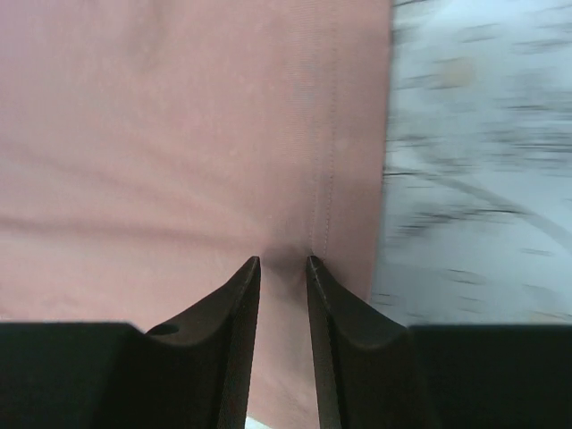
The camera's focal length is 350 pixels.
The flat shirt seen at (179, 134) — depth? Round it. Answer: about 17 centimeters
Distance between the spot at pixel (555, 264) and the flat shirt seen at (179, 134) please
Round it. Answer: about 16 centimeters
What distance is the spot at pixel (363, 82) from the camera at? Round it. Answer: about 12 centimeters
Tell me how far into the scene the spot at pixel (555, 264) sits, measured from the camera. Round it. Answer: about 11 centimeters
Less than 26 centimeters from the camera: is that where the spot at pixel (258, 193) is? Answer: yes
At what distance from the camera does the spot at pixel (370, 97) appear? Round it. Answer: about 12 centimeters
